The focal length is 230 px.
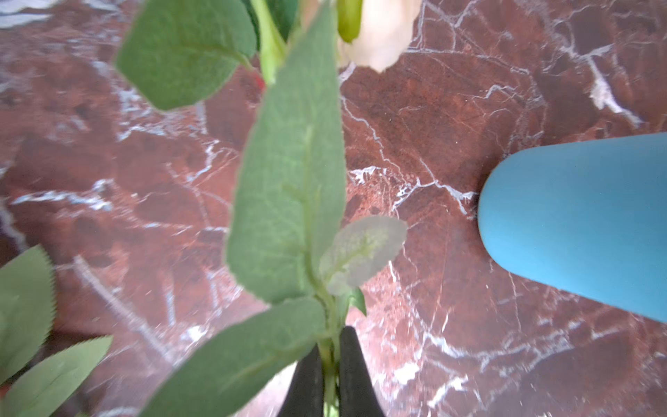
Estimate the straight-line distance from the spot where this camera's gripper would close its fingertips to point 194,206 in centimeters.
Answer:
13.2

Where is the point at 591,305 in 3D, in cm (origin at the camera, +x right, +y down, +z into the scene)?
(25.6, 9.1, 22.9)

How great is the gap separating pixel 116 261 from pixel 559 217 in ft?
0.938

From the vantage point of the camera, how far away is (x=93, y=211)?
157mm

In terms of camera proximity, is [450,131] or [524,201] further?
[450,131]

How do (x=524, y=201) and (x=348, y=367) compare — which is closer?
(x=348, y=367)

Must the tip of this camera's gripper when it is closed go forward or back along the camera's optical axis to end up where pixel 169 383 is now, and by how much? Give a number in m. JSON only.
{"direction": "back", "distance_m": 0.039}

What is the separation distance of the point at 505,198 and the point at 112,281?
0.286m

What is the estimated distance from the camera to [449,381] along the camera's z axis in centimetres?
20.9

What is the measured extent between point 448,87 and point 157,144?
0.224m

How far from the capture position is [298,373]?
0.227 feet

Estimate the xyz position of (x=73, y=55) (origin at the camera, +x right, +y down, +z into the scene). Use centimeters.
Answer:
(-16.7, -9.2, 15.0)

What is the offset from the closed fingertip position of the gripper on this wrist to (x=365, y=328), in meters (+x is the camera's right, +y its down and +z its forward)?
(0.028, 0.044, 0.098)

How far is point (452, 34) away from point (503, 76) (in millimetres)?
56

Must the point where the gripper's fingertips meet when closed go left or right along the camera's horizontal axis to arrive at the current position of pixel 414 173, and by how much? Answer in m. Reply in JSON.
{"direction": "right", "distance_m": 0.068}

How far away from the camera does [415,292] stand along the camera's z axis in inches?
7.81

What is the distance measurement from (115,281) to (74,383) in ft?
0.217

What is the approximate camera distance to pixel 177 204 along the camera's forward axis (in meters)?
0.165

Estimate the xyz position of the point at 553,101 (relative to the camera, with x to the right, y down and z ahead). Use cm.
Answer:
(19.7, -8.8, 20.7)

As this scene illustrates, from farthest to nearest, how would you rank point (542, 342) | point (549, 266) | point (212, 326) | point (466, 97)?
point (542, 342) > point (466, 97) > point (212, 326) > point (549, 266)

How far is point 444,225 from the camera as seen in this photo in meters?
0.198

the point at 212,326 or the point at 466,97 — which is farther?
the point at 466,97

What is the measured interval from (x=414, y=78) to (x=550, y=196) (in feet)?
0.398

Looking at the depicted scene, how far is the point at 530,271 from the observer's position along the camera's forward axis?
6.83 inches

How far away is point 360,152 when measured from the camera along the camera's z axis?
0.602ft

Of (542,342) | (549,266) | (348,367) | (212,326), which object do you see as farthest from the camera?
(542,342)

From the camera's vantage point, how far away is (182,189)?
0.542ft
